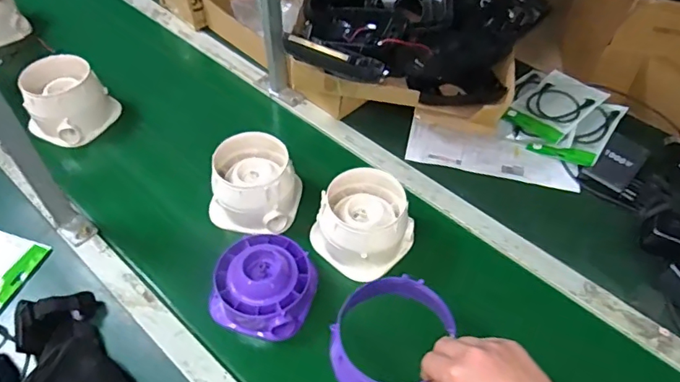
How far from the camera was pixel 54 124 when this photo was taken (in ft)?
2.695

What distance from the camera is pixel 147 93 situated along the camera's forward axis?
988 millimetres

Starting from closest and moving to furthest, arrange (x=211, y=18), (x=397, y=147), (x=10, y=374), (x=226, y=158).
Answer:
1. (x=10, y=374)
2. (x=226, y=158)
3. (x=397, y=147)
4. (x=211, y=18)

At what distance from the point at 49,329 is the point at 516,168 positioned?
0.735 m

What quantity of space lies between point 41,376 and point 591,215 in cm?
77.4

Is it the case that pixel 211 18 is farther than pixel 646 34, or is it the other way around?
pixel 646 34

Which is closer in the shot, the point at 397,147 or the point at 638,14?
the point at 397,147

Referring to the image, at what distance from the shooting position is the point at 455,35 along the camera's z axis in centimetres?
86.0

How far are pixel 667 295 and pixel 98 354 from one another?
75.2 centimetres

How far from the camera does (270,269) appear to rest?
668 mm

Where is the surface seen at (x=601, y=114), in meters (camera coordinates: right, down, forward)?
(0.467, -0.136, 0.879)

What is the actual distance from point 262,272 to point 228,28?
62.4 cm

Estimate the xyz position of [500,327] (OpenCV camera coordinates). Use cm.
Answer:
(40.6, 34.4, 124.7)

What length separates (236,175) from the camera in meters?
0.753

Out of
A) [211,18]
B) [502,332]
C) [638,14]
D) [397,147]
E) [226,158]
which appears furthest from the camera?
[638,14]

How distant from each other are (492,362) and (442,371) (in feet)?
0.128

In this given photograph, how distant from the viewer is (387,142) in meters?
0.885

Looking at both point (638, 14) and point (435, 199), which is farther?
point (638, 14)

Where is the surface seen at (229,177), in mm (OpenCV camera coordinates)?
(-172, -21, 768)

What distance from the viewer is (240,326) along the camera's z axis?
68.4 centimetres

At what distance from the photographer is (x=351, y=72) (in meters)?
0.771

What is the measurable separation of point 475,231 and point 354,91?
0.985 ft

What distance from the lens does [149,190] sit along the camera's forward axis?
0.893m
